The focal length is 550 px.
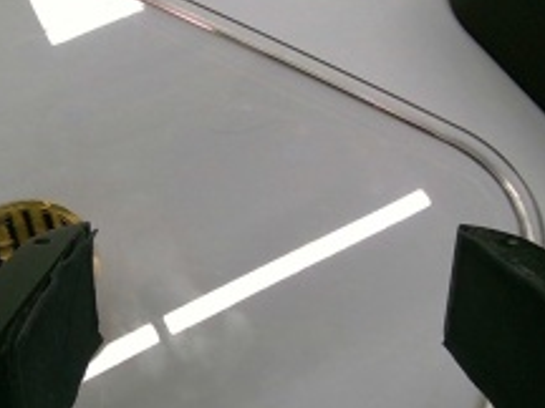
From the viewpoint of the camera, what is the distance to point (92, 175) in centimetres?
17.7

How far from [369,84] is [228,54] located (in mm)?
55

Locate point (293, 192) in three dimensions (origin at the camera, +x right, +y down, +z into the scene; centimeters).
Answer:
(0.7, -0.4, 18.5)

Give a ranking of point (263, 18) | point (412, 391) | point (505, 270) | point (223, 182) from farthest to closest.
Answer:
point (263, 18) → point (223, 182) → point (412, 391) → point (505, 270)

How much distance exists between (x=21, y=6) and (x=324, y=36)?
119 millimetres

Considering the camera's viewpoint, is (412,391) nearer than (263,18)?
Yes

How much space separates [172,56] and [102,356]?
4.50 inches

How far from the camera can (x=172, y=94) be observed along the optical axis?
7.77 inches

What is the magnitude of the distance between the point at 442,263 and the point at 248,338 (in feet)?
0.225

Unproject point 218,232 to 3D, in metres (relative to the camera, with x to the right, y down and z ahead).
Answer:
(-0.018, 0.009, 0.174)

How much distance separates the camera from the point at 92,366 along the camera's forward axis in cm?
14.7

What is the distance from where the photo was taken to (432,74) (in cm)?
22.1

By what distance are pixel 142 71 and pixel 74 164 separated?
46 millimetres

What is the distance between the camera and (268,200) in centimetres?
18.2

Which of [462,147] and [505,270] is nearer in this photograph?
[505,270]

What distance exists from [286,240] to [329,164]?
3.4 cm

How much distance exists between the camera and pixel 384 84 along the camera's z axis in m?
0.215

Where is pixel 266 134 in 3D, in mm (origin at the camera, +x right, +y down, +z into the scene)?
(-3, -24, 195)

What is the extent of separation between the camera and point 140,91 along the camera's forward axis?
0.642 ft

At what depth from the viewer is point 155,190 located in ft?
0.582

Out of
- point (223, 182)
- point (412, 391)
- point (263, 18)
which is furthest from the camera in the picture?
point (263, 18)

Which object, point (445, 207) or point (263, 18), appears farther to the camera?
point (263, 18)

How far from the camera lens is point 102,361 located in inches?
5.85
